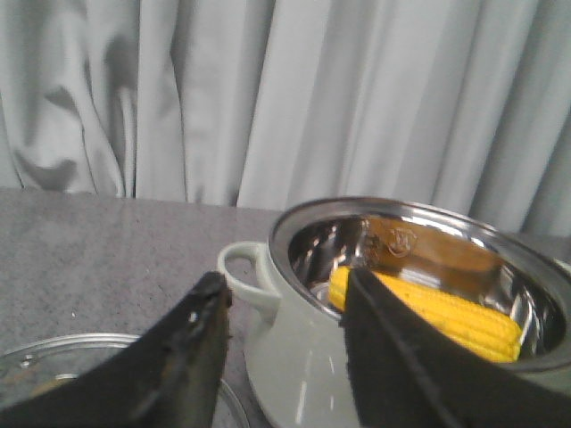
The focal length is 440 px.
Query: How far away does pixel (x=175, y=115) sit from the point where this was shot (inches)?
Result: Close to 25.4 in.
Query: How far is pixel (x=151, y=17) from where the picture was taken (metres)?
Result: It's 0.569 m away.
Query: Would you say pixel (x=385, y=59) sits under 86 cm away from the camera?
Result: Yes
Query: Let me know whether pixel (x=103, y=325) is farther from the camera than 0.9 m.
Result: No
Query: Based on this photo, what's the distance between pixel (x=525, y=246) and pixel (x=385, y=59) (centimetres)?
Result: I get 35.9 cm.
